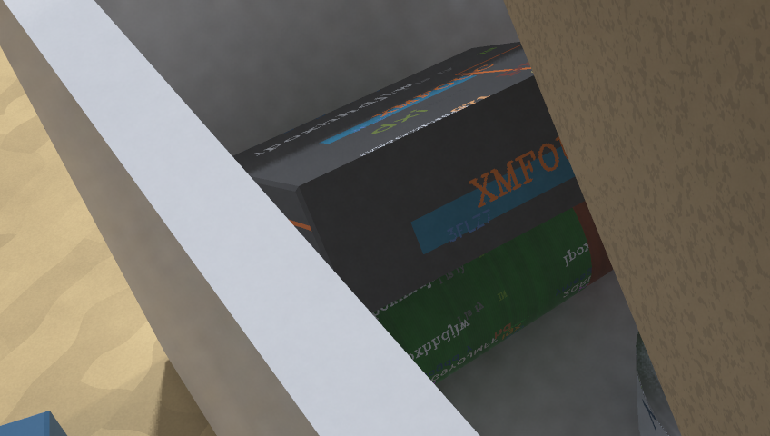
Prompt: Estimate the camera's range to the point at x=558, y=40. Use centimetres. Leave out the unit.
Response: 15.4

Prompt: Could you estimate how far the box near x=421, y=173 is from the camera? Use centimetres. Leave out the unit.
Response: 20.2

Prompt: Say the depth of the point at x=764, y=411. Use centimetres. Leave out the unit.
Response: 11.8

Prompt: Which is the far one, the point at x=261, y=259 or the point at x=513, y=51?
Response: point at x=513, y=51

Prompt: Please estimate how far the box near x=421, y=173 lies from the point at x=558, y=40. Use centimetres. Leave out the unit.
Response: 5.5

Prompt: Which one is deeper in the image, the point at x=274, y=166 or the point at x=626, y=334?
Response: point at x=626, y=334

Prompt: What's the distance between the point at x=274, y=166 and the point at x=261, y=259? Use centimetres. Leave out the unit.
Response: 11.4

